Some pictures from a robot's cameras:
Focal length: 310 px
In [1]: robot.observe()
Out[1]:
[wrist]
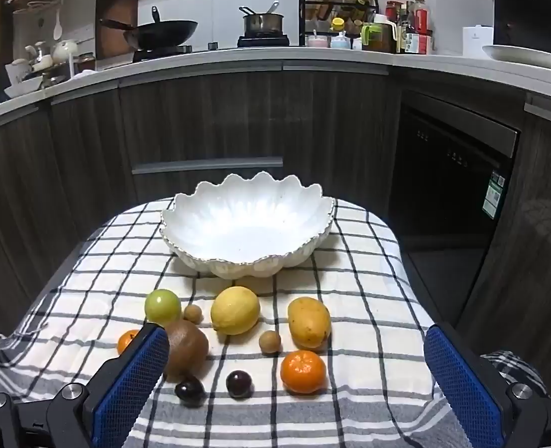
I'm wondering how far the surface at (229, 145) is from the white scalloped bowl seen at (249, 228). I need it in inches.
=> Roughly 23 inches
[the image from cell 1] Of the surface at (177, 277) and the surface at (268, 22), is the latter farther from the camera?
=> Yes
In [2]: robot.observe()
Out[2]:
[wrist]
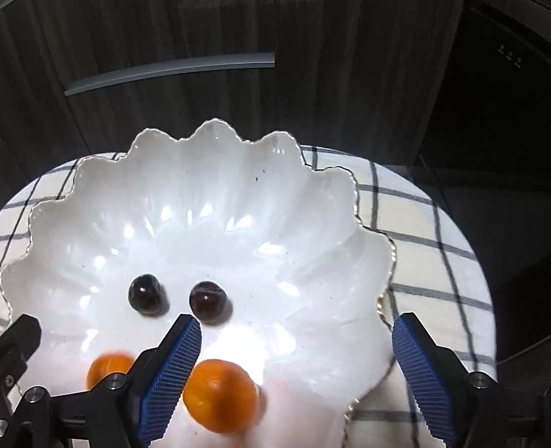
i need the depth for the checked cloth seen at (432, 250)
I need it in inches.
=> Roughly 10 inches
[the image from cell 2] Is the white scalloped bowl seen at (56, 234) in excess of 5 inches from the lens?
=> Yes
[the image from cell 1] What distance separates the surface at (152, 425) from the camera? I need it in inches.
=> Roughly 10 inches
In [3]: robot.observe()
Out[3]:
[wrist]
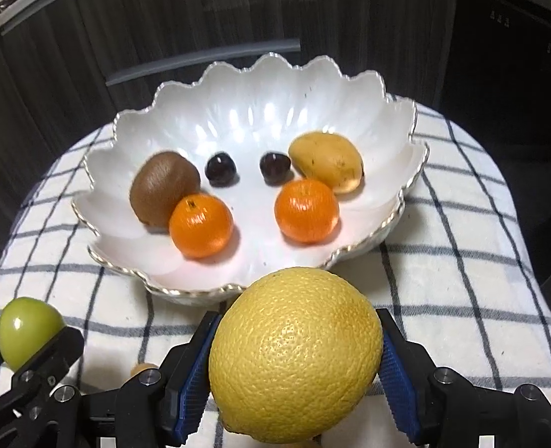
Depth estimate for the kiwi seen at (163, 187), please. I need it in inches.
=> Roughly 9 inches
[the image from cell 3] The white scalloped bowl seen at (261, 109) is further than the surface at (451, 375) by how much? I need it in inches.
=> Roughly 10 inches
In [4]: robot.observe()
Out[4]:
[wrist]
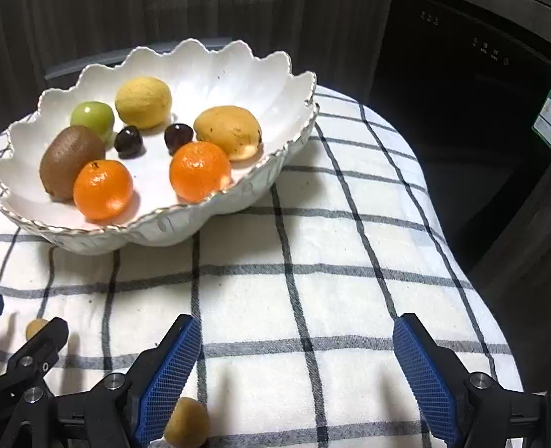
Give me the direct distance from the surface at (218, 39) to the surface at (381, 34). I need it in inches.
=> Roughly 17 inches
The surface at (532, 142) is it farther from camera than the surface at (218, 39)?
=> No
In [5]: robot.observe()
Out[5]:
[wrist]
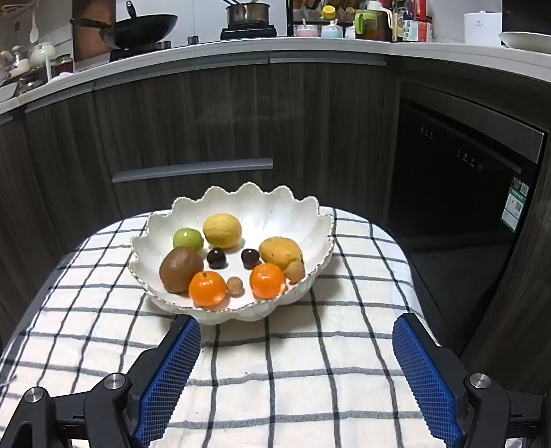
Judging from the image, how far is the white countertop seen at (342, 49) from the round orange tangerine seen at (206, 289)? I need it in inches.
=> Roughly 31 inches
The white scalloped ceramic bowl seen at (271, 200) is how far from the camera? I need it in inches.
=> Roughly 21 inches
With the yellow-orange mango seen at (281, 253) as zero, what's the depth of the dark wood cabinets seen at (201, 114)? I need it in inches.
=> Roughly 20 inches
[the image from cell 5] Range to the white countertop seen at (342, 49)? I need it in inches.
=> Roughly 31 inches
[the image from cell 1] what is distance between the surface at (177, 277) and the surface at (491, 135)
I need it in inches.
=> Roughly 24 inches
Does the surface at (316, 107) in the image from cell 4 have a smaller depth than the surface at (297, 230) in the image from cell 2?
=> Yes
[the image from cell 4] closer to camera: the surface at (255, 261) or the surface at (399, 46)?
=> The surface at (255, 261)
